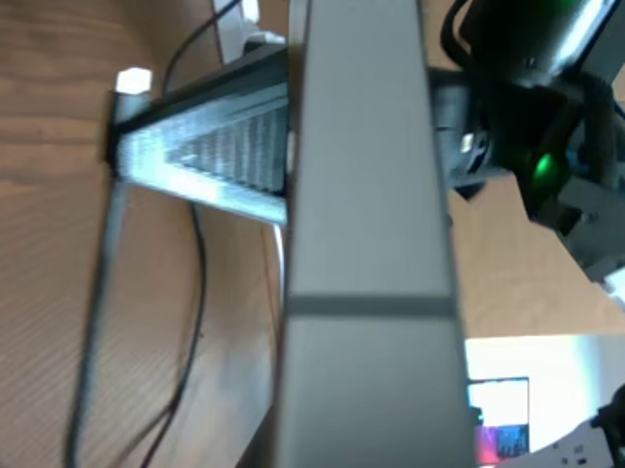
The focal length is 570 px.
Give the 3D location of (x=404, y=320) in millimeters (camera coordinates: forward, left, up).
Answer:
(61, -10, -9)

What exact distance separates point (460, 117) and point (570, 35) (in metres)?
0.072

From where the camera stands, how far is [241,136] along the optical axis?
0.180m

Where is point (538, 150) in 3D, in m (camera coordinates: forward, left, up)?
(0.246, -0.101, 0.037)

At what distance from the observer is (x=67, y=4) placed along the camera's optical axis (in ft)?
1.081

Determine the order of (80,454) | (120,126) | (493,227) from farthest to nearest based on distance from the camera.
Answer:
(493,227) > (80,454) > (120,126)

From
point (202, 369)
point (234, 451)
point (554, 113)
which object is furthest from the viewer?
point (234, 451)

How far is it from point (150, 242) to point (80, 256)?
0.079 m

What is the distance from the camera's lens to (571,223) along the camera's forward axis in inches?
10.03

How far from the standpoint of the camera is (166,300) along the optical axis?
0.418 metres

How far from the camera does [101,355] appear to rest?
0.337 meters

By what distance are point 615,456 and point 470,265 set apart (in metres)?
0.600

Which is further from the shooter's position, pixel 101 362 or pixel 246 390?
pixel 246 390

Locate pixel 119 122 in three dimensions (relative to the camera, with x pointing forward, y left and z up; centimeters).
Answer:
(16.6, 5.5, 3.2)

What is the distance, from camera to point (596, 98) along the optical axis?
0.765 feet

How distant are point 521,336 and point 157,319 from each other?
0.778m

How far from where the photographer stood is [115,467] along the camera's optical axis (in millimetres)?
341

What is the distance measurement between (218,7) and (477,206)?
1.896ft

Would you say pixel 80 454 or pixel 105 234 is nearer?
pixel 80 454

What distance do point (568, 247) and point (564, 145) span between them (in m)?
0.056

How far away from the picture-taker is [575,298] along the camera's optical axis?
95.7 centimetres

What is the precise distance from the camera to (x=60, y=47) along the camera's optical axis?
12.65 inches

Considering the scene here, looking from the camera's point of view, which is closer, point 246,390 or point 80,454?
point 80,454
